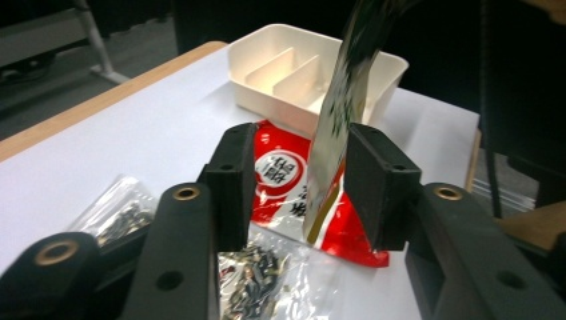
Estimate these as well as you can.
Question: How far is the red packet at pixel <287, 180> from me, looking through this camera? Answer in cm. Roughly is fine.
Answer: roughly 35 cm

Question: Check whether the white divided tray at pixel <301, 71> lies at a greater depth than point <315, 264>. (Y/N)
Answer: Y

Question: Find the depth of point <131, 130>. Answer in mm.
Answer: roughly 415 mm

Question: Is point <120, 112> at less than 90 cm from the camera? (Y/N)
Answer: Y

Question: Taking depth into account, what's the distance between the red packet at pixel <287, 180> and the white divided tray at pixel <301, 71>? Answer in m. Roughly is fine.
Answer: roughly 0.19 m

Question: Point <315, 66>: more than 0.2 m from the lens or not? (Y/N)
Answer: Y

